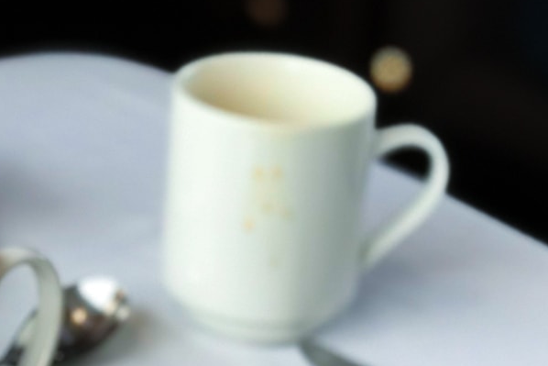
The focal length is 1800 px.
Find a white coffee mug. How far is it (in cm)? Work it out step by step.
Position in the image: (278, 191)
Endpoints: (248, 338), (303, 59)
Size in pixels = sqrt((303 - 248)**2 + (338 - 59)**2) = 284 px
Real size ~ 11.2 cm
Depth = focal length * real size / size in pixels = 1800 * 11.2 / 284 = 71.0 cm
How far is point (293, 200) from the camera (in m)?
0.683
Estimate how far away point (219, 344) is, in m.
0.726
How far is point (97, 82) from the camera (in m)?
0.935
